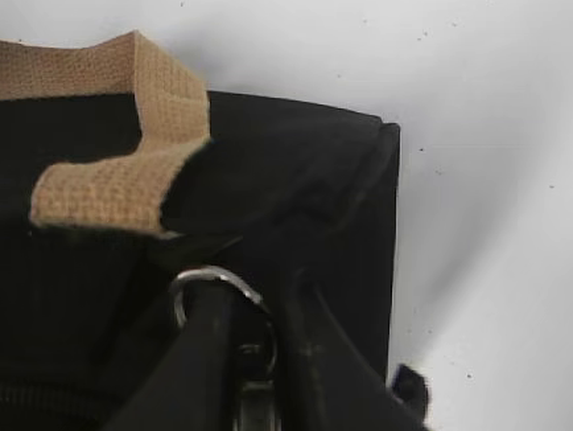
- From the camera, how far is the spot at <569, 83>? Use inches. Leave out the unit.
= 11.3
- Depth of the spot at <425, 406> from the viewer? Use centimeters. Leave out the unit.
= 30.4
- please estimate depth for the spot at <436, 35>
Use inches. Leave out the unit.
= 11.6
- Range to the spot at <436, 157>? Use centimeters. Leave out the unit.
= 29.9
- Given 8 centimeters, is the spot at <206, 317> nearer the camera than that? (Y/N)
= N.
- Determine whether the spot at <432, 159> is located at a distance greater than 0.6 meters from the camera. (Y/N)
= N.
